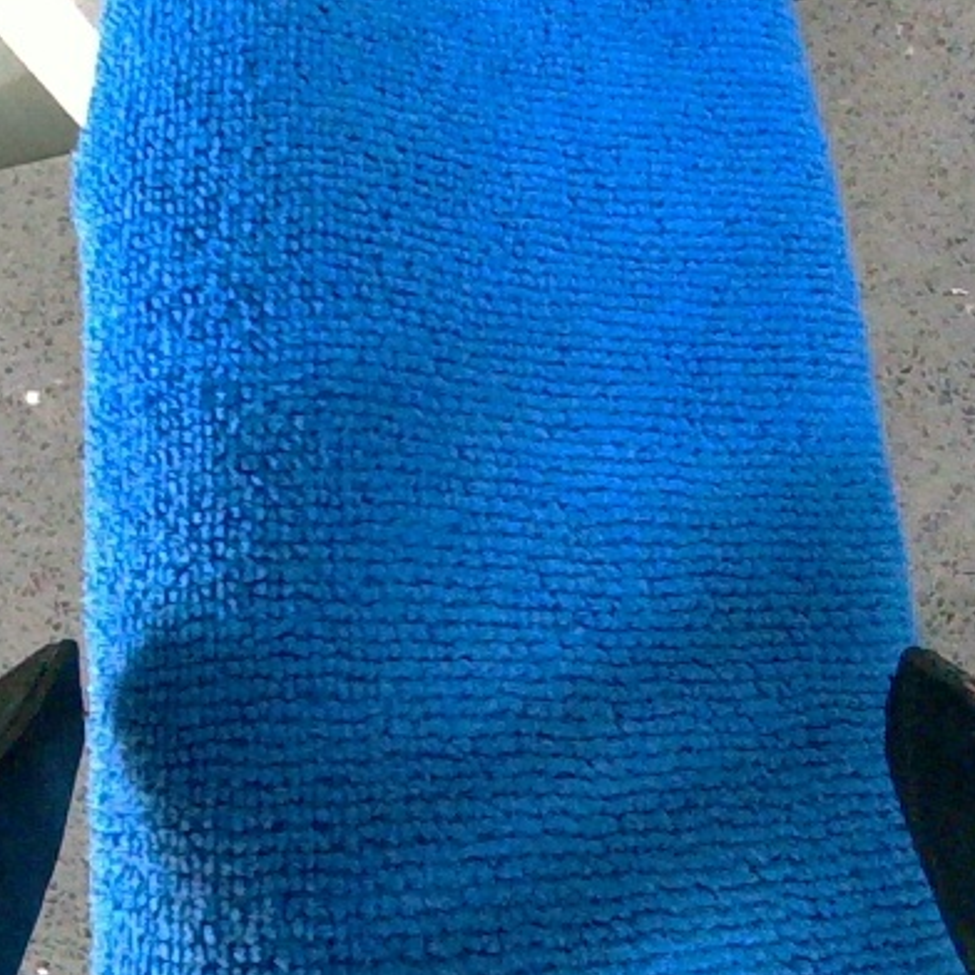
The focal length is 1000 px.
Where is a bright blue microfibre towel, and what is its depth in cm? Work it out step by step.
Location: (458, 416)
Edges: (85, 471), (886, 456)
Size in pixels = √((886 − 85)² + (471 − 456)²) = 801 px
Real size ≈ 9.8 cm
Distance from the camera = focal length × real size ÷ size in pixels = 1000 × 9.8 ÷ 801 = 12.2 cm
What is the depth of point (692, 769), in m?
0.106
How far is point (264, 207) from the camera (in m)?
0.113
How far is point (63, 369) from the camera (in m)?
0.315
